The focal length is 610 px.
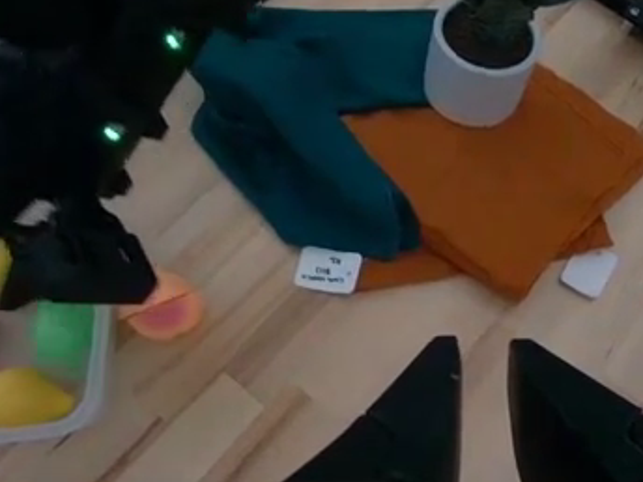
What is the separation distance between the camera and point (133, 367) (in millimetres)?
475

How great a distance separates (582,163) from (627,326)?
0.16m

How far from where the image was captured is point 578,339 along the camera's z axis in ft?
1.51

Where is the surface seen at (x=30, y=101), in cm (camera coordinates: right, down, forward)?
(-13.2, -6.4, 31.0)

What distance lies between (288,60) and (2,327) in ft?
1.01

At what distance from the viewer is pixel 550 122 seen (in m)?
0.56

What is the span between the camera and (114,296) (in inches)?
12.95

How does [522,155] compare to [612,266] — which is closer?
[612,266]

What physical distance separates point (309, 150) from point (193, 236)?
0.12m

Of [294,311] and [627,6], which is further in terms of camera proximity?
[627,6]

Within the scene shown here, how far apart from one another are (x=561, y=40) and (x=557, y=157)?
0.16 metres

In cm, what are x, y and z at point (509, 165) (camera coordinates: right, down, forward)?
(17.0, -6.9, 53.2)

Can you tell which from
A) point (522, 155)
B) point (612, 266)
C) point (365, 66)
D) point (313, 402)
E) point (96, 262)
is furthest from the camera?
point (365, 66)

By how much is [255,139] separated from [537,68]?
292mm

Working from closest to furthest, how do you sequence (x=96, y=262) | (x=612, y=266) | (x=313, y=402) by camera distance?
(x=96, y=262) → (x=313, y=402) → (x=612, y=266)

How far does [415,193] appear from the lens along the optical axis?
0.51 metres

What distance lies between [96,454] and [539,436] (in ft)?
1.41

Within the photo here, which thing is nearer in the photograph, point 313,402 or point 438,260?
point 313,402

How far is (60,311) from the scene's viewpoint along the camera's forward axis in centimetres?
44.5

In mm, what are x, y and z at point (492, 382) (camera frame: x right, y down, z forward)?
(132, 109, 451)

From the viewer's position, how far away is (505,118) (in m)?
0.56

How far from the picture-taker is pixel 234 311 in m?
0.49

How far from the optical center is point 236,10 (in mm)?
306
